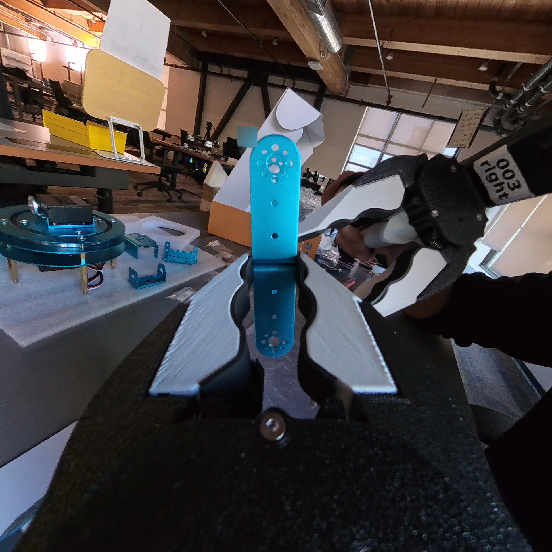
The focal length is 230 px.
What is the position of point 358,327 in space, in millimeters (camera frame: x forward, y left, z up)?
(82, -29, -18)

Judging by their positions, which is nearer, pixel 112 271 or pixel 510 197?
pixel 510 197

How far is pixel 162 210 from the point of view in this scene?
301.2 cm

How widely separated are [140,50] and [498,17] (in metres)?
4.844

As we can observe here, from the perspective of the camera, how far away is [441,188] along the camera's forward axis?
0.584ft

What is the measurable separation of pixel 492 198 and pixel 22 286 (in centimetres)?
47.5

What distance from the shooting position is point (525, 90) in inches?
130.32

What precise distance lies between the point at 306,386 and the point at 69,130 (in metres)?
1.625

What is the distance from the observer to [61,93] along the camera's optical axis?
13.415 feet

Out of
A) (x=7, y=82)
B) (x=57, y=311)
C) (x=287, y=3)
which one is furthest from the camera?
(x=7, y=82)

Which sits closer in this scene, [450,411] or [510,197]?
[450,411]

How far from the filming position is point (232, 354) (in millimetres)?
72

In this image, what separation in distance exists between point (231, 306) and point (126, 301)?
273 mm

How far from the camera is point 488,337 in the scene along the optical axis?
37.5cm

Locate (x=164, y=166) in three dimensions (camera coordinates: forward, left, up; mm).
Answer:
(3209, 1544, 1512)

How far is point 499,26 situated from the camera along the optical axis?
3.138 m

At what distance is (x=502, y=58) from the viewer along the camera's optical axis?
328.3 centimetres

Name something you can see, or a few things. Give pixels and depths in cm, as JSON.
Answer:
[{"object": "round blue turntable assembly", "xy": [59, 236], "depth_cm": 25.3}, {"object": "blue metal bracket", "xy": [274, 209], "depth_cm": 12.1}]
